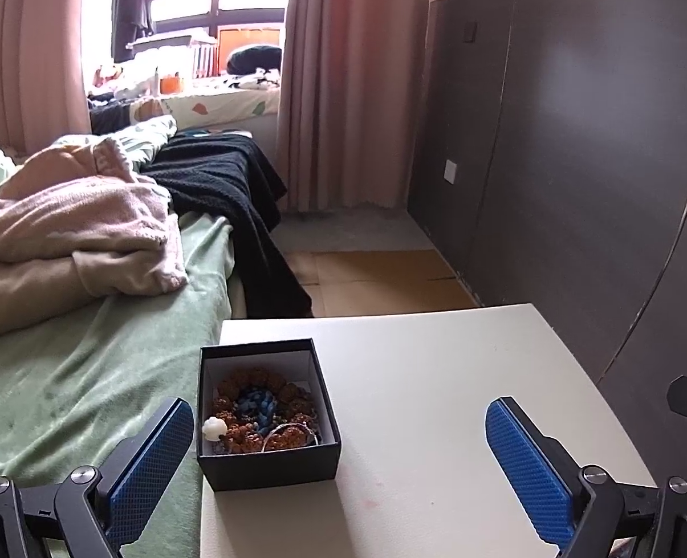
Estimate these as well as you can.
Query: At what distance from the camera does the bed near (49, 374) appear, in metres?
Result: 0.29m
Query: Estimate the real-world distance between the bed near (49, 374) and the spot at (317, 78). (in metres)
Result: 1.47m
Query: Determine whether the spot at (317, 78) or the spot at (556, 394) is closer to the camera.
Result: the spot at (556, 394)
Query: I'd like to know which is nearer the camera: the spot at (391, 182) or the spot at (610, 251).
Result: the spot at (610, 251)
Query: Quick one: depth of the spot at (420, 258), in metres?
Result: 1.46m
